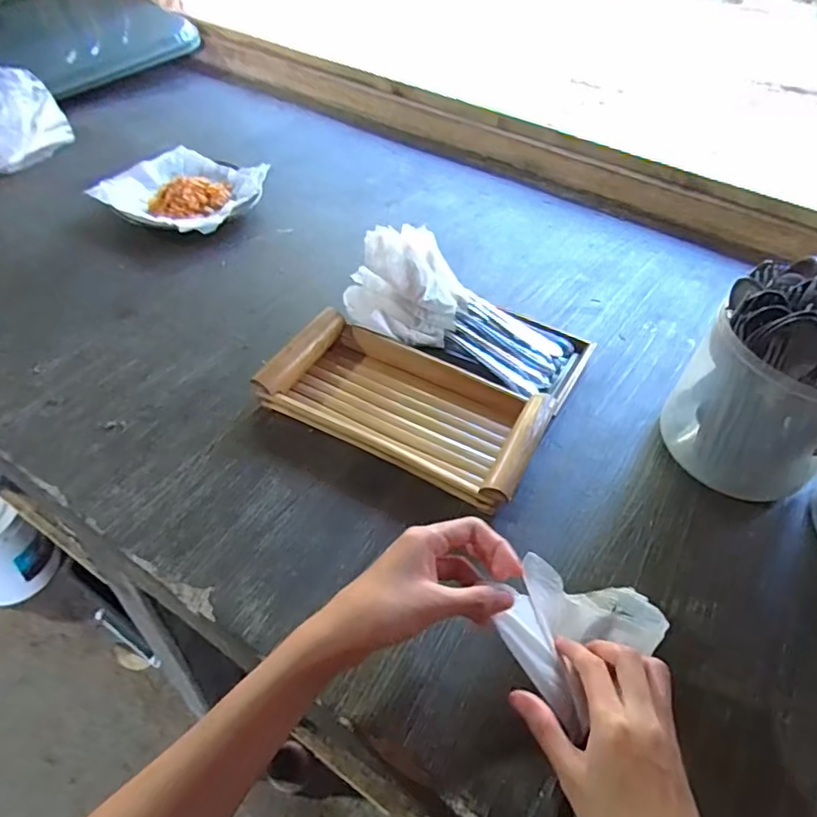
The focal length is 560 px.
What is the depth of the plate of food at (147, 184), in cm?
74.0
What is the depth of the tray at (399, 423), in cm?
51.6
